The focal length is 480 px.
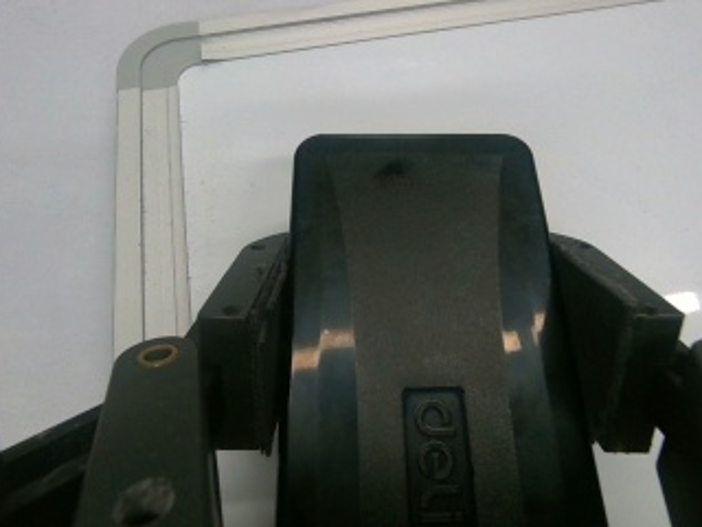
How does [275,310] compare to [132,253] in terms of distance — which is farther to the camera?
[132,253]

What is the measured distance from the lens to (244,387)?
6.9 centimetres

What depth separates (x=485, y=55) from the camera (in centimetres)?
14.5

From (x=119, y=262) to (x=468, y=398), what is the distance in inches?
3.45

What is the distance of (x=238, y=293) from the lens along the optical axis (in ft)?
0.241

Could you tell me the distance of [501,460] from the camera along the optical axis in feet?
0.226

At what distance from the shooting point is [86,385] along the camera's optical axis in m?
0.114

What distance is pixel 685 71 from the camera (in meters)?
0.143

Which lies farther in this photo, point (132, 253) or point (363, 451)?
point (132, 253)

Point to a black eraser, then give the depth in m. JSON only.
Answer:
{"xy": [411, 330], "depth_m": 0.078}

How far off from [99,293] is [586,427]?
0.377 ft

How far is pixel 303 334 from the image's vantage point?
78 mm

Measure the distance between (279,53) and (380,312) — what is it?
10.2 centimetres

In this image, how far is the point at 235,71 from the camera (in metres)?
0.143

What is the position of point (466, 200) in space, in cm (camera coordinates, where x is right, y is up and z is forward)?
(2.2, 1.2, 9.0)

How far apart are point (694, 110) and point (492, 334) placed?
0.369 feet

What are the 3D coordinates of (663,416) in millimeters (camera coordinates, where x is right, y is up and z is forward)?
(45, -22, 67)

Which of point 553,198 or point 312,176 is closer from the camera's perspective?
point 312,176
